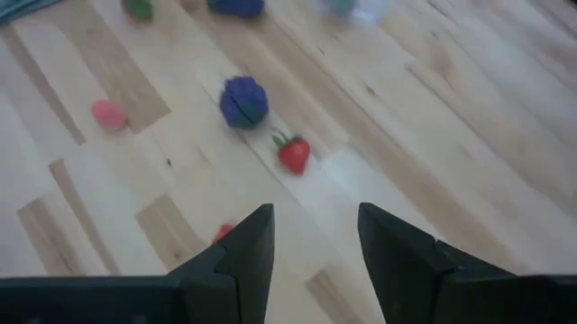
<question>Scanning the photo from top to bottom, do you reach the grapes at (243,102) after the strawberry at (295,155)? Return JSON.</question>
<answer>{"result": "no"}</answer>
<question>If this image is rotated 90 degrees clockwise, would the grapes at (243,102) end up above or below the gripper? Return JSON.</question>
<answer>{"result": "above"}</answer>
